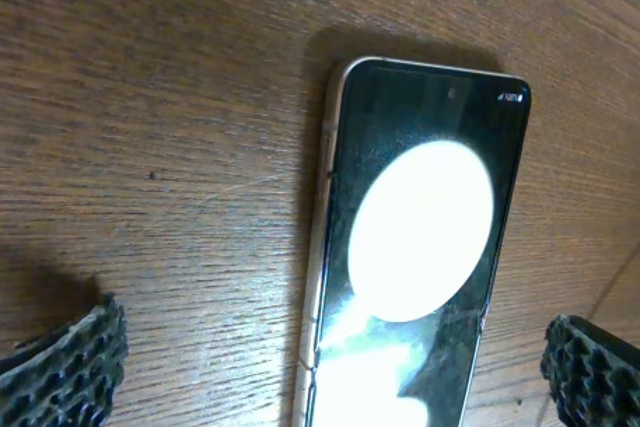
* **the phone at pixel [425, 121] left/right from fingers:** 23 mm right
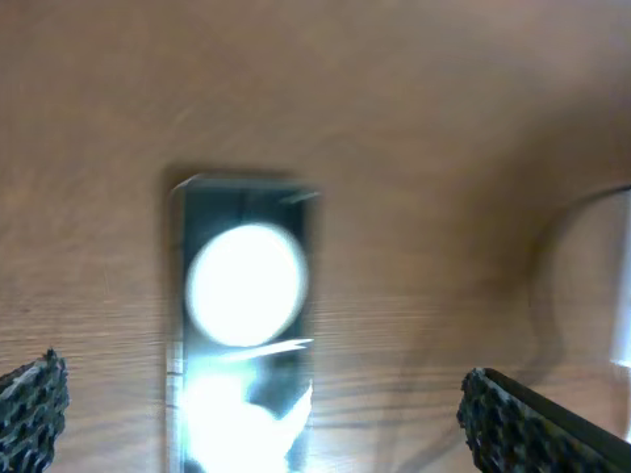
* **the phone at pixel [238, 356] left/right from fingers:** 15 mm left
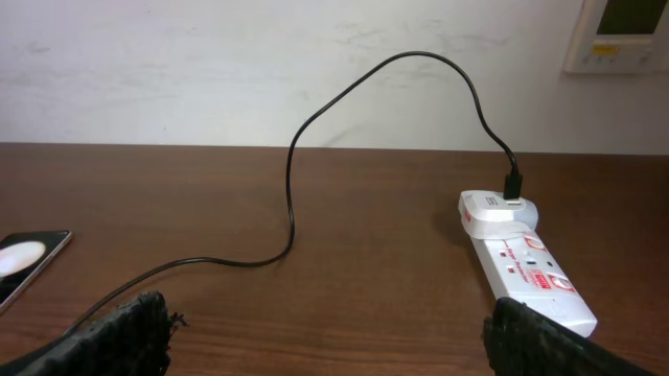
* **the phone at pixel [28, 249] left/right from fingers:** 336 mm left
